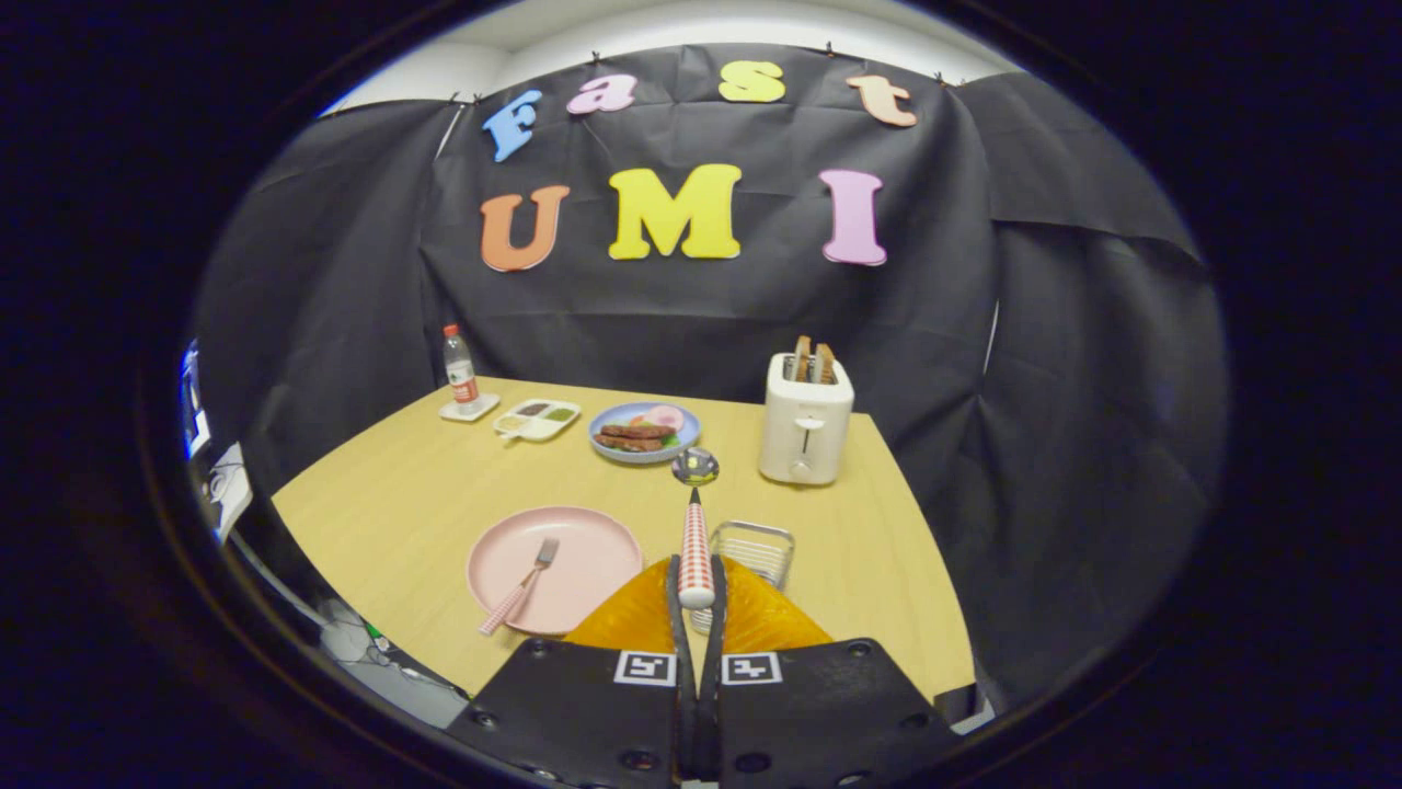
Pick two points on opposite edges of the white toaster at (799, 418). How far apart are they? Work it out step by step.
Actual size ≈ 11.6 cm
Opposite edges: (766, 416), (846, 423)
Apparent size = sqrt((846 - 766)^2 + (423 - 416)^2) = 80 px
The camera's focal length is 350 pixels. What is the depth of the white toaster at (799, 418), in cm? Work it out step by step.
Depth = focal length * actual size / apparent size = 350 * 11.6 / 80 = 50.8 cm
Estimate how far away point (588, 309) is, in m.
0.86
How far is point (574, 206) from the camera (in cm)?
75.2
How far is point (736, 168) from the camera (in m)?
0.68
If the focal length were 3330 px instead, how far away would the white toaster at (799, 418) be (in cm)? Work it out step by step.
Depth = focal length * actual size / apparent size = 3330 * 11.6 / 80 = 482.9 cm
